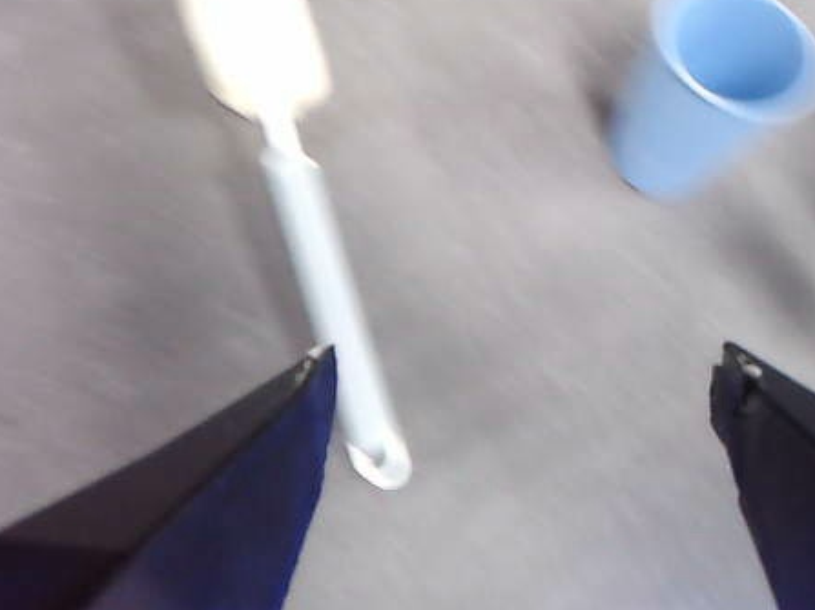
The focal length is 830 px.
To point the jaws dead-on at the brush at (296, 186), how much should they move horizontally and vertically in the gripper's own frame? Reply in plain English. The in-plane displacement from the gripper axis to the brush at (296, 186) amounts to 11.2 centimeters left and 6.0 centimeters down.
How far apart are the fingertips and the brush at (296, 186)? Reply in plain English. The distance separating the brush at (296, 186) from the fingertips is 29.4 centimeters.
